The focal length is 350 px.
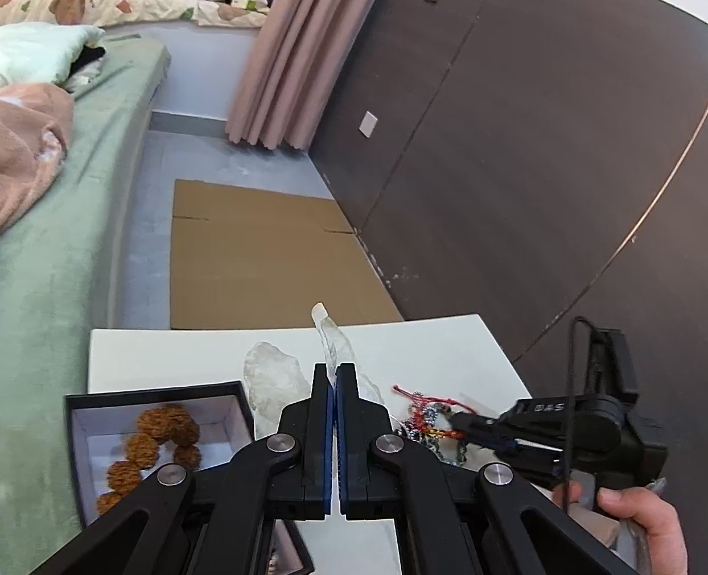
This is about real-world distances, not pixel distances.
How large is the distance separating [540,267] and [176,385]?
753mm

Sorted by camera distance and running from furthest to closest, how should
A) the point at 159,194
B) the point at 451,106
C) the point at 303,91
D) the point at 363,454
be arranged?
the point at 303,91
the point at 159,194
the point at 451,106
the point at 363,454

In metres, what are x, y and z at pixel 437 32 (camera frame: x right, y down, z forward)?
(0.304, -0.871, 0.948)

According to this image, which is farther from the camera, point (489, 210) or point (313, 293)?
point (313, 293)

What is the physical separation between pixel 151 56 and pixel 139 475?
1.180m

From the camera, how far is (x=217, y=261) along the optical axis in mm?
952

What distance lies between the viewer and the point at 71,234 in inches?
10.65

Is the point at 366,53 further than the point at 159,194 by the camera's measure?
Yes

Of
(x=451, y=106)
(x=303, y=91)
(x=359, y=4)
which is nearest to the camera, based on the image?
(x=451, y=106)

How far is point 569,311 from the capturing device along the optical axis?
0.657 m

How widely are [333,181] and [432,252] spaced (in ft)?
2.250

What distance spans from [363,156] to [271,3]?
0.855 meters

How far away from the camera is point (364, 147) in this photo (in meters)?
1.313

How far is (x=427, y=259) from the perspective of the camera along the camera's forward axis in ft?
3.381

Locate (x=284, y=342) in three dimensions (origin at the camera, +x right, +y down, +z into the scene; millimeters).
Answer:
(-59, 47, 297)

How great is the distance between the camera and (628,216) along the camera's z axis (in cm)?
53.5

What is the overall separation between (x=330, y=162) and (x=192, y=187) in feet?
2.135

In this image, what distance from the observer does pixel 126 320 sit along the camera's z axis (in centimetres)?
68.8

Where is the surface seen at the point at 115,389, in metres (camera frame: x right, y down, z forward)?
(-0.165, 0.072, 0.195)

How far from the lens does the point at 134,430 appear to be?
0.178 m

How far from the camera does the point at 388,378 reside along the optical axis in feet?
1.043

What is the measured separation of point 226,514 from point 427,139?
1.129 m

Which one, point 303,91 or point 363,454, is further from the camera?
point 303,91
